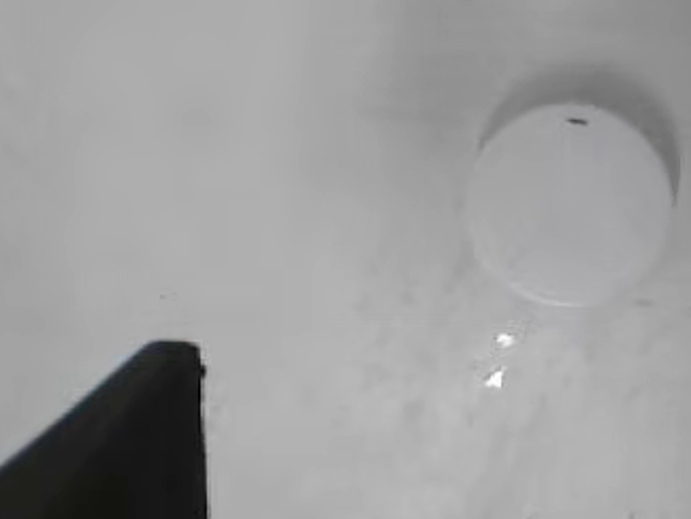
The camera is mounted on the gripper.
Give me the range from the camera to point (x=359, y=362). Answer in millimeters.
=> Approximately 204 millimeters
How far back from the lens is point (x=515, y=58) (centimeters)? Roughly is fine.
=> Approximately 18 centimeters
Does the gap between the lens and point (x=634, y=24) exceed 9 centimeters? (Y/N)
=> Y
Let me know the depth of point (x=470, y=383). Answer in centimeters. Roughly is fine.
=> Approximately 20 centimeters
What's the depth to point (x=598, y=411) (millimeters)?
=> Approximately 193 millimeters
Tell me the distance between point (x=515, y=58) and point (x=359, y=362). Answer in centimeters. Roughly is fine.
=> Approximately 7 centimeters
